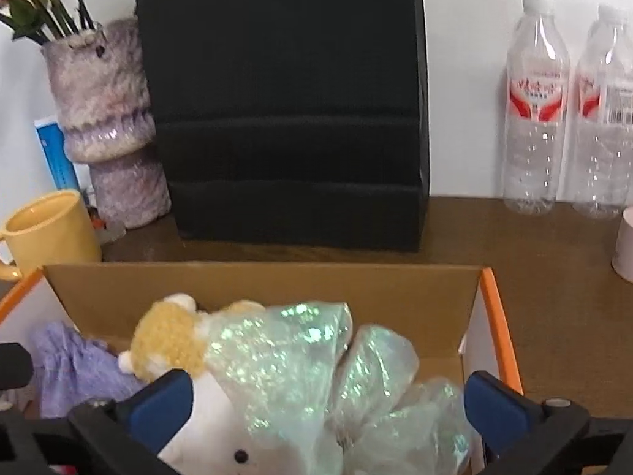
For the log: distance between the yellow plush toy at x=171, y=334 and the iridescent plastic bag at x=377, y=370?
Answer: 4.9 in
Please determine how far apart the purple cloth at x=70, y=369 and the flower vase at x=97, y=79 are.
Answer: 11.8 in
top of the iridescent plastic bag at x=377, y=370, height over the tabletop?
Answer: 2.7 in
